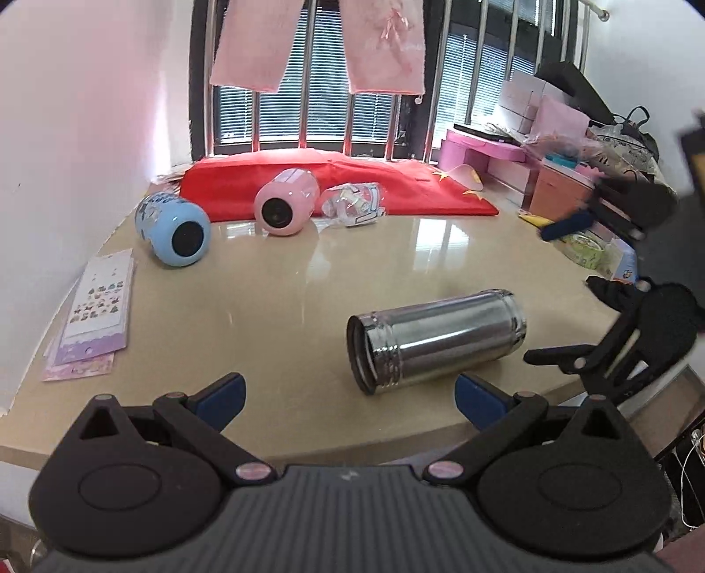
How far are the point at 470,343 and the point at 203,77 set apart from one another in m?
0.944

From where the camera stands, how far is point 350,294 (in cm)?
37.0

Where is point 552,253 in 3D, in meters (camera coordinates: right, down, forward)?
(0.379, -0.077, 0.534)

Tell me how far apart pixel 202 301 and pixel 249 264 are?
92 millimetres

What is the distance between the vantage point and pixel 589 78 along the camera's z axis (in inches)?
34.75

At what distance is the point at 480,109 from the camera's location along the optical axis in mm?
930

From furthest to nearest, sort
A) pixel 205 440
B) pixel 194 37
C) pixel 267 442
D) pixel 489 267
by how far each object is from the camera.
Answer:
pixel 194 37, pixel 489 267, pixel 267 442, pixel 205 440

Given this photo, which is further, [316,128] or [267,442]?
[316,128]

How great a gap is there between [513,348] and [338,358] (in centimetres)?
15.9

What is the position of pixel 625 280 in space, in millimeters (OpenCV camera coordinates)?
(504, -25, 448)

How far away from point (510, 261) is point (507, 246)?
0.063 metres

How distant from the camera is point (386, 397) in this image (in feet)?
0.838

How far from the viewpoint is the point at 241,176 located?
62.0cm

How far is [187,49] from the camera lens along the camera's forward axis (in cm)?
66.4

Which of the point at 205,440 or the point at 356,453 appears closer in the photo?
the point at 205,440

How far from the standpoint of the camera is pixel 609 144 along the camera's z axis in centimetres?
65.2

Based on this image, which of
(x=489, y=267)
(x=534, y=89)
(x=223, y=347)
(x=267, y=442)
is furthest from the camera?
(x=534, y=89)

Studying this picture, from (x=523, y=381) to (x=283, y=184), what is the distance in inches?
15.48

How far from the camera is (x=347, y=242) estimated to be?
1.575ft

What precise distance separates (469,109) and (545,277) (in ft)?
2.440

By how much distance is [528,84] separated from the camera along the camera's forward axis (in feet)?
2.482

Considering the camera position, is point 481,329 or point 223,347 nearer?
point 481,329

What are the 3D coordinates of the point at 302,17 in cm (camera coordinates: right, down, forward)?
(-13.2, -74.9, 64.7)
